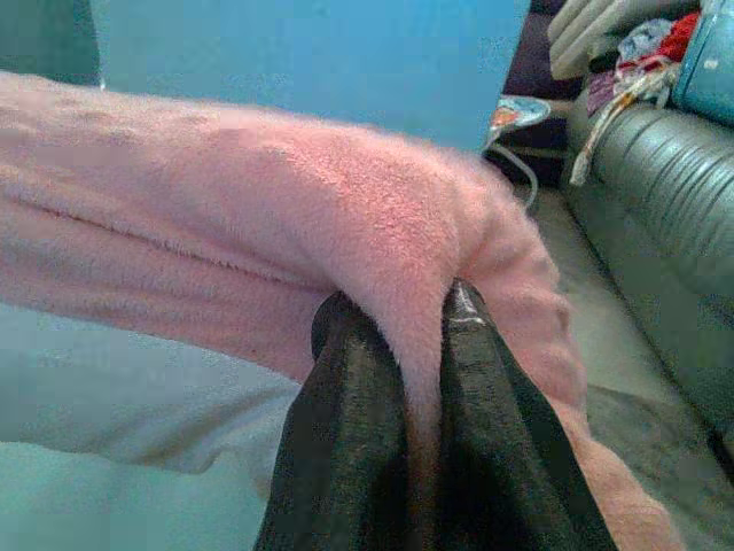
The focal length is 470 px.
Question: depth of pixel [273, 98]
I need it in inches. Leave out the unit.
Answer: 15.3

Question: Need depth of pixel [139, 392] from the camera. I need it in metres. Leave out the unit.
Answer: 0.115

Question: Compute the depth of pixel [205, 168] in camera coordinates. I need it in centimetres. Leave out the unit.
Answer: 10.2

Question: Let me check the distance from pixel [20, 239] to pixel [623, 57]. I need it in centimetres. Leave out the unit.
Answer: 158.1

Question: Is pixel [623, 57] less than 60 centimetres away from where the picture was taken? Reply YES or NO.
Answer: NO

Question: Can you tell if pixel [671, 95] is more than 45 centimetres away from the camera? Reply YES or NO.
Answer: YES

